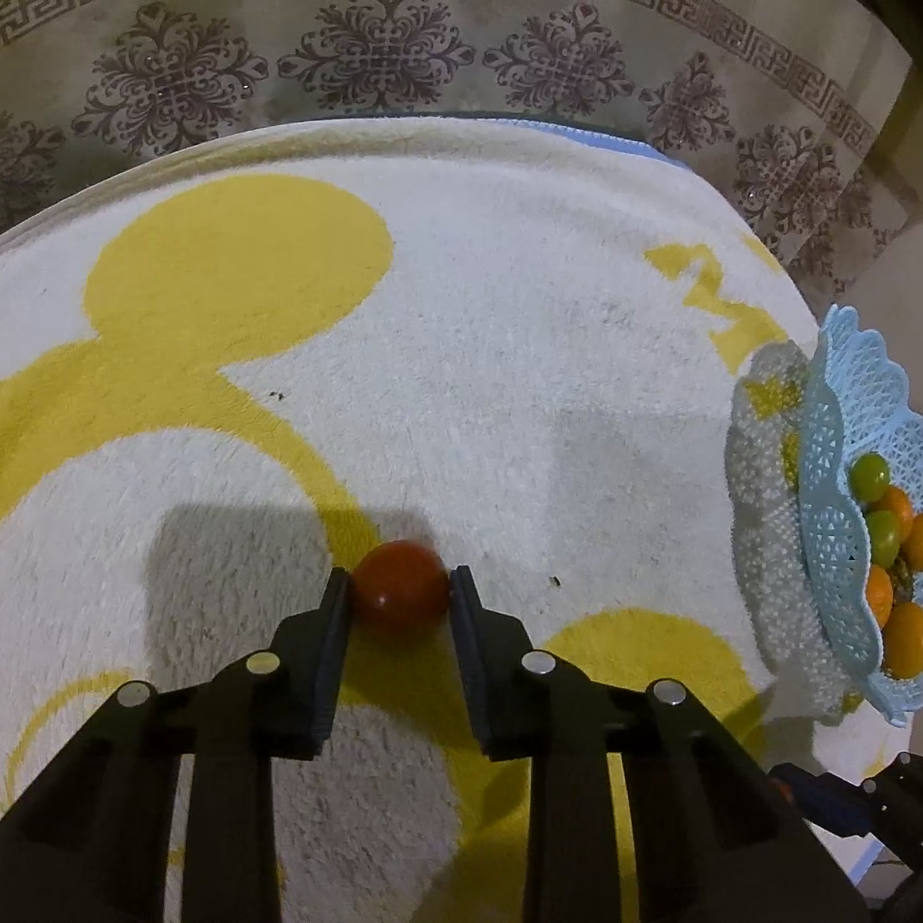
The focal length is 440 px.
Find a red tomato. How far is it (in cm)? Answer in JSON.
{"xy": [400, 591], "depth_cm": 10.9}
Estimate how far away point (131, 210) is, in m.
0.183
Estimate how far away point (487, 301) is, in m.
0.168
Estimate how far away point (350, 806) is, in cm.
10.6
